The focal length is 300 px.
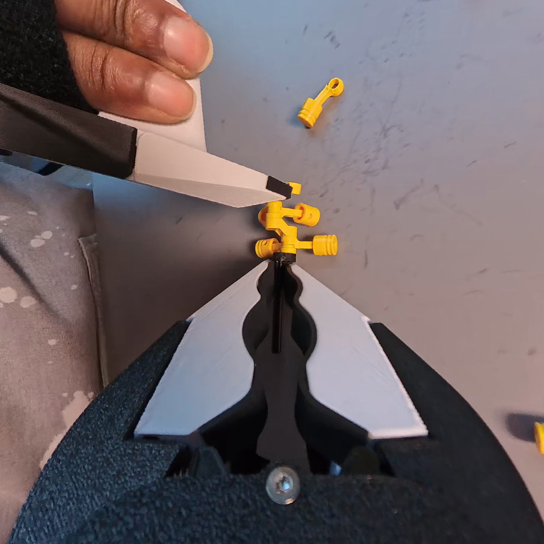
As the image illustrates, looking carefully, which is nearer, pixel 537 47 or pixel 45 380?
pixel 537 47

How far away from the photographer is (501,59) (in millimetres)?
122

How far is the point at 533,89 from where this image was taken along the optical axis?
0.376 ft

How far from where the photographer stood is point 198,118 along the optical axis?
4.46 inches

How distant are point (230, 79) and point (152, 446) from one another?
20.7 cm

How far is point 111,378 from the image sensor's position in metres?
0.210

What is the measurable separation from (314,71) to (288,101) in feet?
0.064

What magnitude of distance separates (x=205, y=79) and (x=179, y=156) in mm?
138

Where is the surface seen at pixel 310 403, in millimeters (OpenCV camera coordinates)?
(9, 31, 68)

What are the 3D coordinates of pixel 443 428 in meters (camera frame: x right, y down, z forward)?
(0.037, 0.034, 0.061)

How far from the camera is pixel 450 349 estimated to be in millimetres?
114

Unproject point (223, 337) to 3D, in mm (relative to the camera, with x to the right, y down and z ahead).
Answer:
(-14, 20, 89)

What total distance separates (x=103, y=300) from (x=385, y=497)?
24.2 centimetres

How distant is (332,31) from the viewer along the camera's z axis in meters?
0.165

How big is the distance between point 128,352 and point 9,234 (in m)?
0.105

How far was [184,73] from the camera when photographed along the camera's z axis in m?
0.104

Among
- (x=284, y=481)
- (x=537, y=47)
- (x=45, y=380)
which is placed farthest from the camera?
(x=45, y=380)

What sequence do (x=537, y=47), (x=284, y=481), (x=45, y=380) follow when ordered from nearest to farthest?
(x=284, y=481)
(x=537, y=47)
(x=45, y=380)

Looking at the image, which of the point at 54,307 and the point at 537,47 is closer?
the point at 537,47

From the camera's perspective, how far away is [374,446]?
0.059 metres

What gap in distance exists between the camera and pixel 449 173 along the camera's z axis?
4.92 inches

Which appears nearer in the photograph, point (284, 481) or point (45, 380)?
point (284, 481)

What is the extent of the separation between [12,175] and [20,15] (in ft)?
0.702
